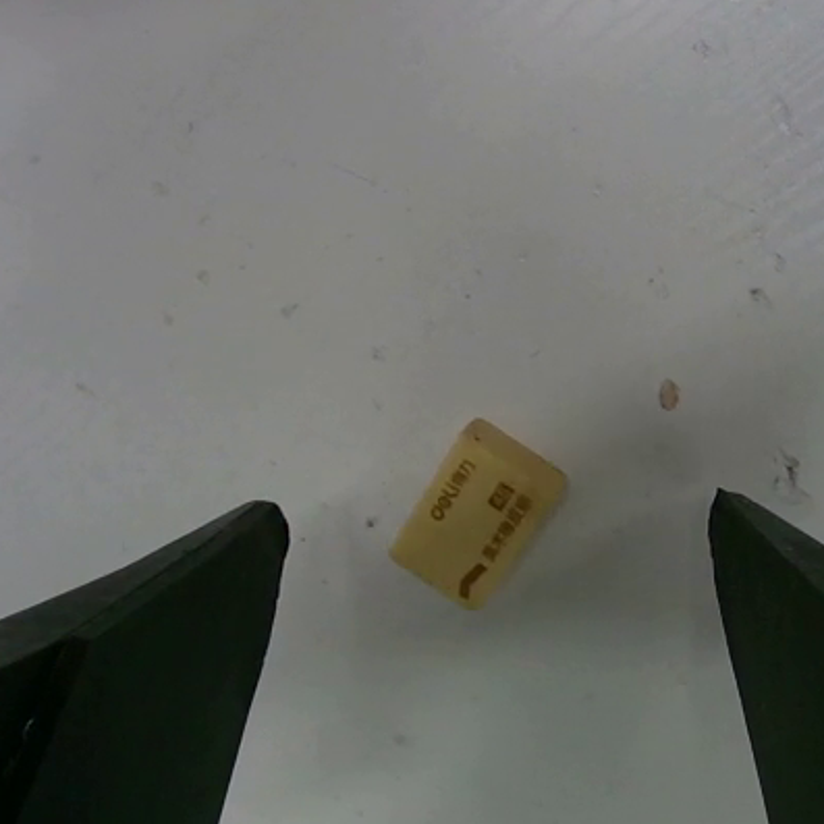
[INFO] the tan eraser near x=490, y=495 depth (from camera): 16 centimetres
